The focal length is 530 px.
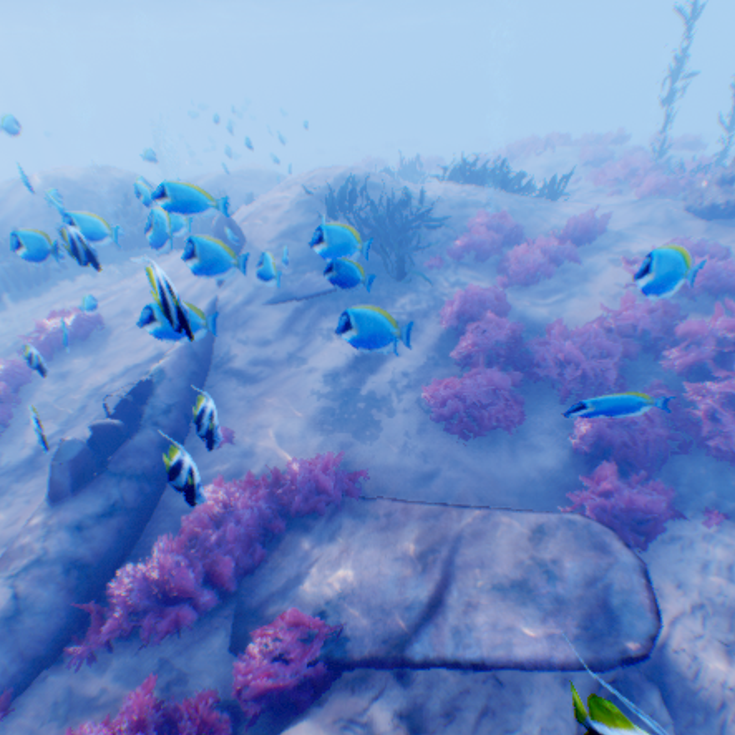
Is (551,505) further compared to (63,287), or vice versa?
(63,287)

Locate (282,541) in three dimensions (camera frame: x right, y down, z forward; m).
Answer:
(-1.09, 2.25, 6.67)

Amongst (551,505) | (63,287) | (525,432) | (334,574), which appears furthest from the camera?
(63,287)

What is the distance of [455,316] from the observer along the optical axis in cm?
983

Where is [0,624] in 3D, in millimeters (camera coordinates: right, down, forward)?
(-3832, 2697, 5323)

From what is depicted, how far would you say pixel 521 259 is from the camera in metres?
11.6

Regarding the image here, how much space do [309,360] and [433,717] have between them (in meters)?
6.00

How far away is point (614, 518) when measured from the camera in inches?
288

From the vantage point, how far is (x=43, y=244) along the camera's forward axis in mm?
5245

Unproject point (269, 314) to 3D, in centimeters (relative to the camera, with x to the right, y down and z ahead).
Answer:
(-191, -100, 1042)

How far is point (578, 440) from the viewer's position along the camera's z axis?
26.9 feet

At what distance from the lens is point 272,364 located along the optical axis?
9.55 metres

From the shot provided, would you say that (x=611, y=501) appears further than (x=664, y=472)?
No

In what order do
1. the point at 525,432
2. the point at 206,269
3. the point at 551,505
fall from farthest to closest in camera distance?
the point at 525,432, the point at 551,505, the point at 206,269

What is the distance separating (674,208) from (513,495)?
36.3 feet

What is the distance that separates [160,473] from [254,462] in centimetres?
136

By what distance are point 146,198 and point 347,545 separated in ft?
15.2

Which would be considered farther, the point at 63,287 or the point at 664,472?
the point at 63,287

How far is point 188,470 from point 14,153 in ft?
294

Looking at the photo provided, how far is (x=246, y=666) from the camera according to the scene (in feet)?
16.6

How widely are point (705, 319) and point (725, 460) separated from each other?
3.05 m

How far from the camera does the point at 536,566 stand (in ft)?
17.5

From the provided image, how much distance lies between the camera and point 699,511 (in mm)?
7451
